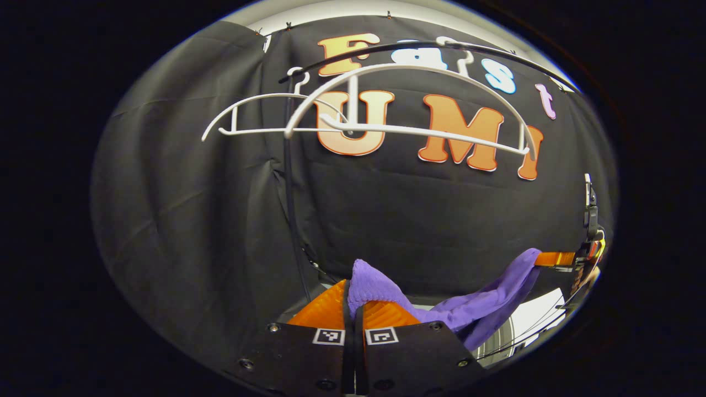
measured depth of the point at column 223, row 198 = 0.533m
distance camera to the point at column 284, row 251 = 0.900m
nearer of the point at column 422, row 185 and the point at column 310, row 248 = the point at column 422, row 185
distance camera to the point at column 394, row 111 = 0.572m
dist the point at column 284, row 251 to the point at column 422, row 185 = 0.807m
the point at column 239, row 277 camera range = 0.590m
